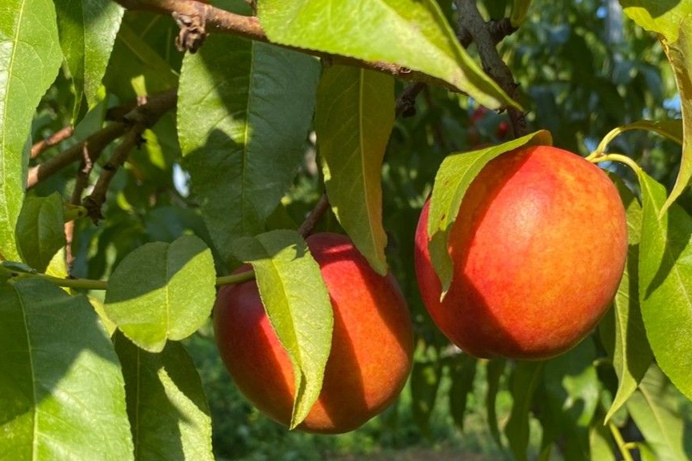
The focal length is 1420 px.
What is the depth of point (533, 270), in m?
0.48
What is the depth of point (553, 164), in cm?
48.3
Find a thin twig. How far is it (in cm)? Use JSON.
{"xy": [475, 32], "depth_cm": 48.0}
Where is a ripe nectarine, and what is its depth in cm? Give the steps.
Location: (528, 255)
Edge pixels: (462, 350), (592, 165)
Apparent size = sqrt((592 - 462)^2 + (350 - 165)^2) = 226 px
Actual size: about 7.7 cm
Distance from the camera = focal length * actual size / apparent size = 1420 * 7.7 / 226 = 48.4 cm
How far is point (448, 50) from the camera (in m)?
0.36
